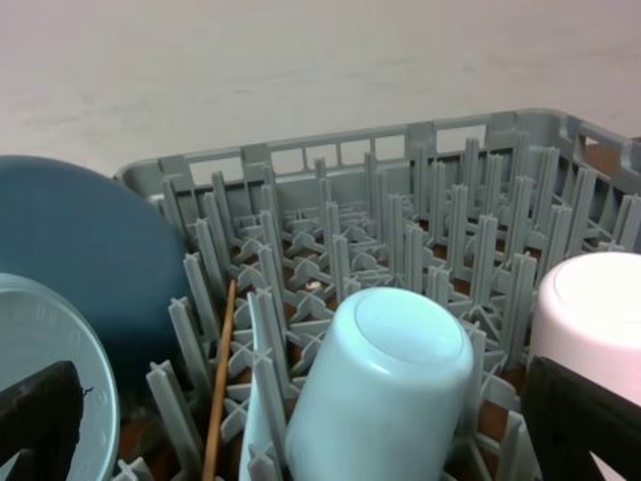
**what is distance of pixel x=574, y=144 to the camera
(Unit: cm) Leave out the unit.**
44.5

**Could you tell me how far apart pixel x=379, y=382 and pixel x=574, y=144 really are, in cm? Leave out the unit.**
39.8

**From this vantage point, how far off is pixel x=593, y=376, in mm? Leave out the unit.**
174

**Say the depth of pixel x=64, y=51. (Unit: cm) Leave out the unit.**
49.7

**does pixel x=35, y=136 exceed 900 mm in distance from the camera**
no

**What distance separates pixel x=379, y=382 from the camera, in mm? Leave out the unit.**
159

